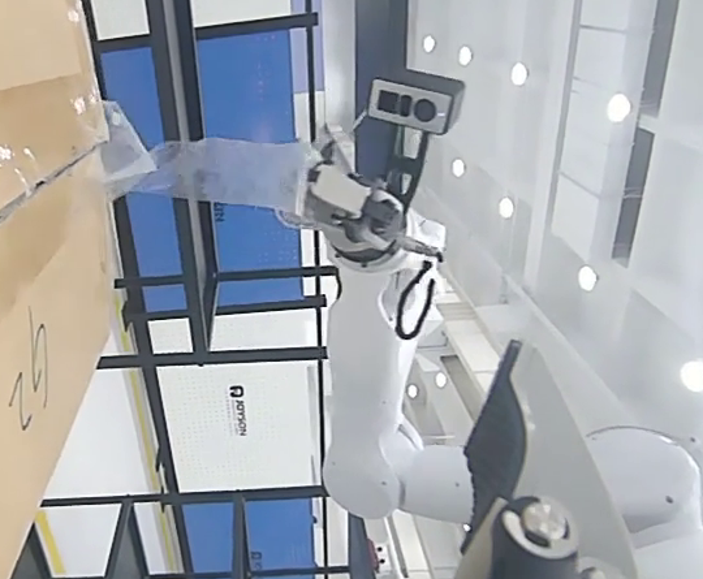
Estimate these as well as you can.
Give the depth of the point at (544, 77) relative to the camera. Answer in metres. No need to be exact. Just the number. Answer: 5.9
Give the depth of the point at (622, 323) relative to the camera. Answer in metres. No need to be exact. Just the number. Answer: 5.4
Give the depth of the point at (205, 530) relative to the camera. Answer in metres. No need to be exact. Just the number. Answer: 3.5
